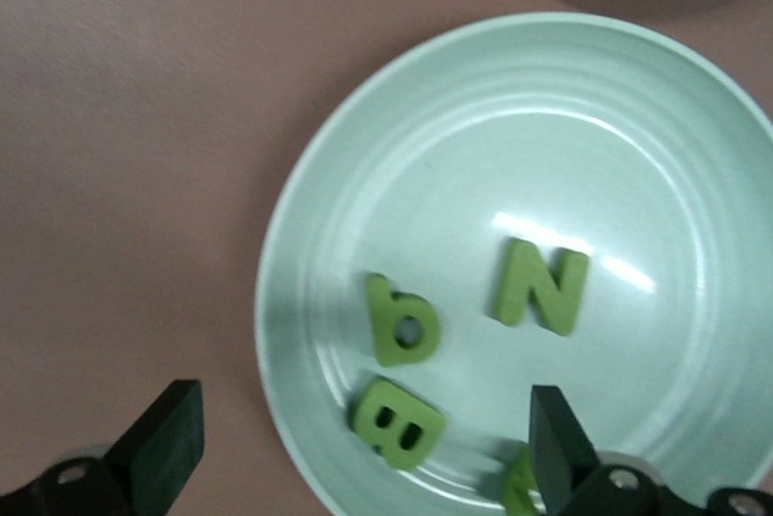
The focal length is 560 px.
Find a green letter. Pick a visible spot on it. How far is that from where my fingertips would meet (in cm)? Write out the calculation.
Where the fingertips would meet: pixel (367, 410), depth ≈ 16.4 cm
Green letter: pixel (392, 420), depth ≈ 19.5 cm
Forward = object depth - fingertip depth = 19.5 - 16.4 = 3.1 cm
Right of the fingertips ≈ 0.7 cm
Down from the fingertips ≈ 1.5 cm
Straight-line distance = √(forward² + right² + down²) = √(3.1² + 0.7² + 1.5²) = 3.5 cm
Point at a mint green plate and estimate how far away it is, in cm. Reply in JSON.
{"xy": [581, 132], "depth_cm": 20.6}
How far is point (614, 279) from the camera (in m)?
0.211
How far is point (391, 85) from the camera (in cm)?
17.7
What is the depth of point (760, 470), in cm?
19.6
